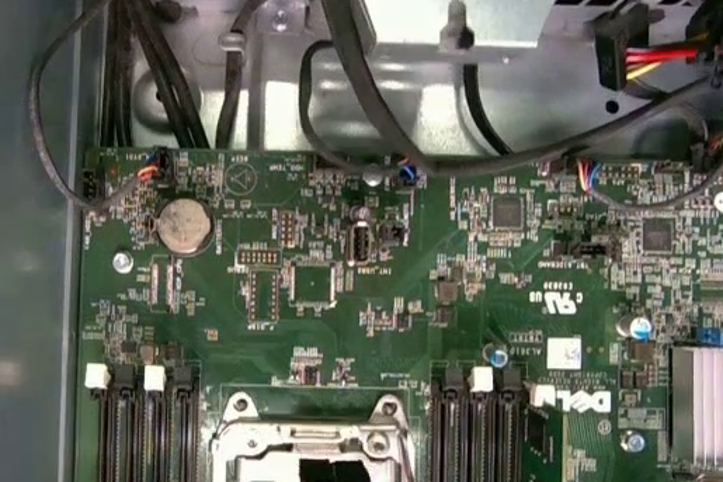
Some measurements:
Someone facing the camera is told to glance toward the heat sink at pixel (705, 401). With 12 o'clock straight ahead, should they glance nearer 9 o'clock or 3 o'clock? 9 o'clock
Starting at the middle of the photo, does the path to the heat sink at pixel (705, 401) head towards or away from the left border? away from
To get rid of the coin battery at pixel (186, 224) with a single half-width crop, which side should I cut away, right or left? left
